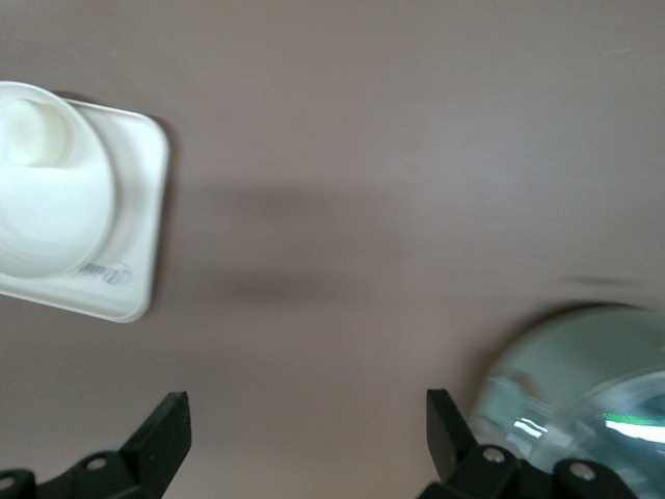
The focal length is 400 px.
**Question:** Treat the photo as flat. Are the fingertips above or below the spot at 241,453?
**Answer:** above

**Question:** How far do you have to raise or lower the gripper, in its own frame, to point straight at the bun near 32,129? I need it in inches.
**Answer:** 6.1 inches up

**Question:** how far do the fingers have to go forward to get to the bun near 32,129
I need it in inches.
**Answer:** ~10.6 inches

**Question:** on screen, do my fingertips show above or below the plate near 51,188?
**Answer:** below

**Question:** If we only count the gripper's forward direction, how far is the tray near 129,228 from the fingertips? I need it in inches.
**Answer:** ~10.5 inches

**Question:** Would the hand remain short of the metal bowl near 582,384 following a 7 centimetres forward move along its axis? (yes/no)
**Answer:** yes

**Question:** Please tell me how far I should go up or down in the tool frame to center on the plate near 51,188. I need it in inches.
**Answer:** 3.8 inches up

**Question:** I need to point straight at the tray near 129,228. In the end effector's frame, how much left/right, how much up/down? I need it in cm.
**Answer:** 20.3 centimetres to the left, 5.4 centimetres up

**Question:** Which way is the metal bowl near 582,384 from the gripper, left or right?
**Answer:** right

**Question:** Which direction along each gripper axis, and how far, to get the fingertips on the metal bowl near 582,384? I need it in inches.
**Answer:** 7.6 inches to the right, 2.0 inches down, 4.7 inches forward

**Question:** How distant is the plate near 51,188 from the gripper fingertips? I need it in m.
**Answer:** ~0.409 metres

